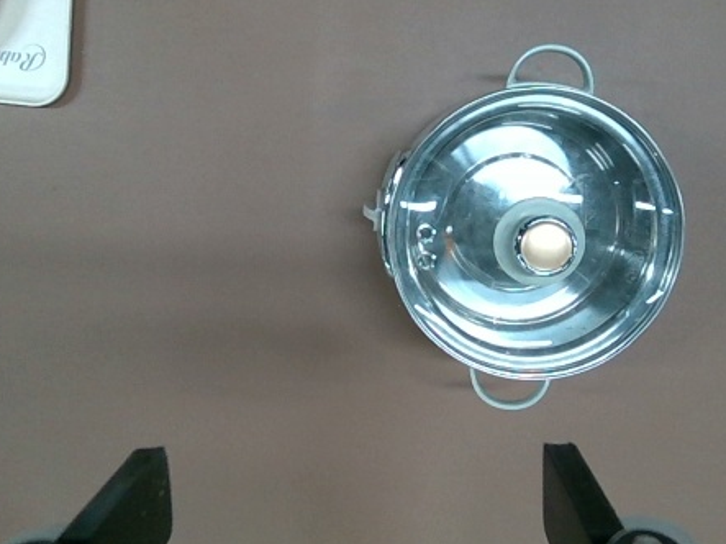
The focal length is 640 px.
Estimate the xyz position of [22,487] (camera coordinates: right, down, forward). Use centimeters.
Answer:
(-37.5, 23.6, 73.5)

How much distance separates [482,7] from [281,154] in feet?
0.81

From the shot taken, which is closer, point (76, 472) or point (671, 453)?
point (671, 453)

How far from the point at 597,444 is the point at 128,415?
1.643ft

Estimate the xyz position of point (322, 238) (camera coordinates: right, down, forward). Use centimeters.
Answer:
(-4.1, -3.5, 65.4)

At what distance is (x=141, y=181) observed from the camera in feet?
2.17

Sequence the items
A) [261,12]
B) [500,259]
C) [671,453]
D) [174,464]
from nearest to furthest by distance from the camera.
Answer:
1. [500,259]
2. [261,12]
3. [671,453]
4. [174,464]

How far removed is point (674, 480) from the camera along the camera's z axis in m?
0.67

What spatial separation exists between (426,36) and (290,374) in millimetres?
374

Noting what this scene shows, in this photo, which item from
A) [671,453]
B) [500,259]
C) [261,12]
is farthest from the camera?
[671,453]

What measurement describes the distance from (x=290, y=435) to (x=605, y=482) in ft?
1.11

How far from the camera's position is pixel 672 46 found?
1.929 ft

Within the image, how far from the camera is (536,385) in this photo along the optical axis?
659 mm

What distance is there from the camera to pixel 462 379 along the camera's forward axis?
668 millimetres

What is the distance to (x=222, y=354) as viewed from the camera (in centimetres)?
68.7

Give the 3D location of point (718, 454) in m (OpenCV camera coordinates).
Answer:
(0.374, 0.192, 0.657)

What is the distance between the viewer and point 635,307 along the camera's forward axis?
0.53m

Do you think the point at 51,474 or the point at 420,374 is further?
the point at 51,474

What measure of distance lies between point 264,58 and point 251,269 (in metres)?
0.21

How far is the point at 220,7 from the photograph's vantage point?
621 millimetres

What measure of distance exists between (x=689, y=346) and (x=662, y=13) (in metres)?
0.34

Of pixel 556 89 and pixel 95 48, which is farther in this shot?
pixel 95 48

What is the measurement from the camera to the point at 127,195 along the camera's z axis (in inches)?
26.17
